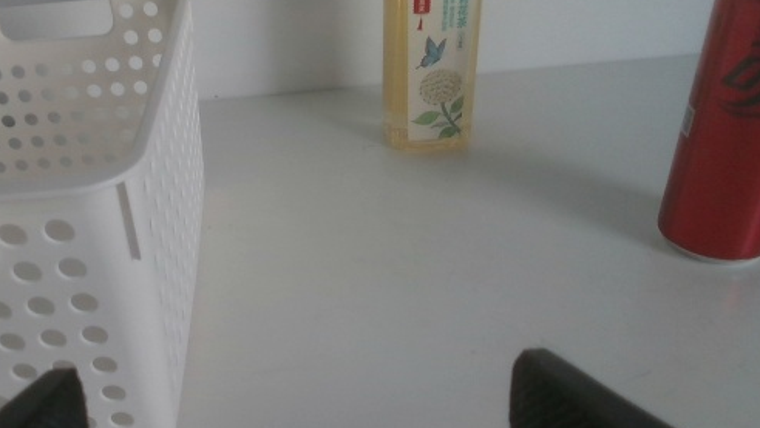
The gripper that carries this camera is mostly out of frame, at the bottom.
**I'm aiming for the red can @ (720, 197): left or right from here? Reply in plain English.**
The lateral correction needed for the red can @ (720, 197) is to the right.

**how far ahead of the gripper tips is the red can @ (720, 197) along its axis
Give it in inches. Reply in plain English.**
The fingertips would come level with the red can @ (720, 197) after a forward move of 9.1 in.

